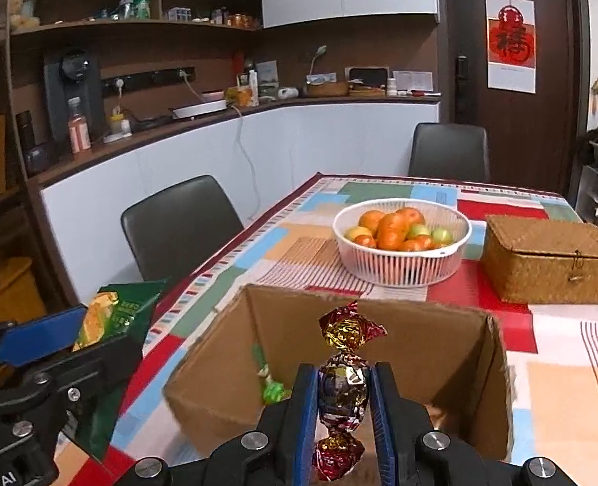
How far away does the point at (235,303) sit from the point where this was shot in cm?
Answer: The picture puts the point at (235,303) at a depth of 32.1 centimetres.
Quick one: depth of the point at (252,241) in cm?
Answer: The distance between the camera and the point at (252,241) comes out to 77.6 centimetres.
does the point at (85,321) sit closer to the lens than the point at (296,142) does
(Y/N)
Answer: Y
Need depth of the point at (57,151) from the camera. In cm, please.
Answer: In this image, the depth of the point at (57,151) is roughly 109.0 centimetres.
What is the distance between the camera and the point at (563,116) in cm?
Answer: Judging by eye, the point at (563,116) is 178.1 centimetres from the camera.
